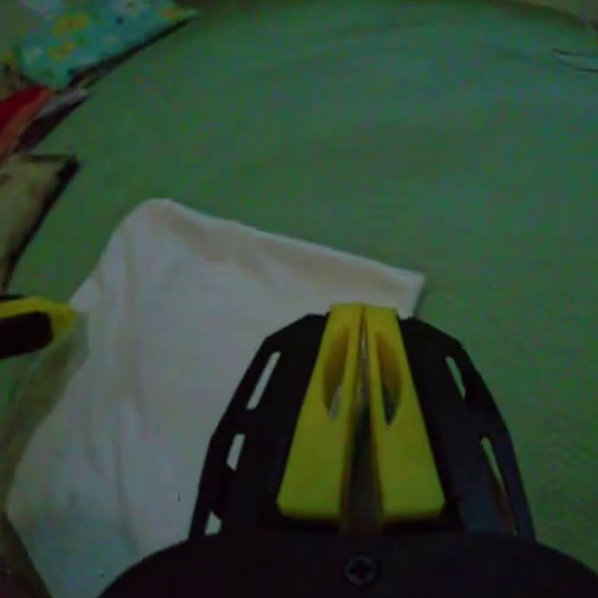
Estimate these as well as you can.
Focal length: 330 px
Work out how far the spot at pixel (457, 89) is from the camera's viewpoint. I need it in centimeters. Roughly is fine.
around 47 cm
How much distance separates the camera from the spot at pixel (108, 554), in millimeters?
around 223 mm
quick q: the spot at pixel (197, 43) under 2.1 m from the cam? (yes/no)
yes
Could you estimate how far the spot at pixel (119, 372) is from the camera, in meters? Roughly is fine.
around 0.31 m
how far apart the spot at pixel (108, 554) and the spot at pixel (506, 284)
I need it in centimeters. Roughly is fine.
around 44 cm
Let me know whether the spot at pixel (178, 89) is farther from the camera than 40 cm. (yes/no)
yes
